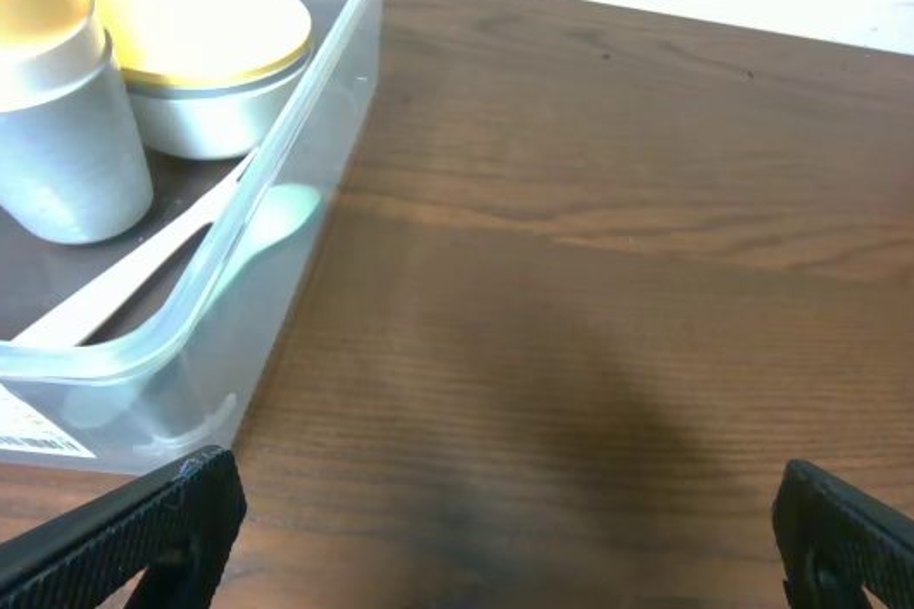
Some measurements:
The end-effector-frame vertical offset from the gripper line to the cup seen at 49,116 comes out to five centimetres up.
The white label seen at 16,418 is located seventeen centimetres from the end effector's fingertips.
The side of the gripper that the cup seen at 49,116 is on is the left.
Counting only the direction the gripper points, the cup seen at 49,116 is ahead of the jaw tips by fifteen centimetres.
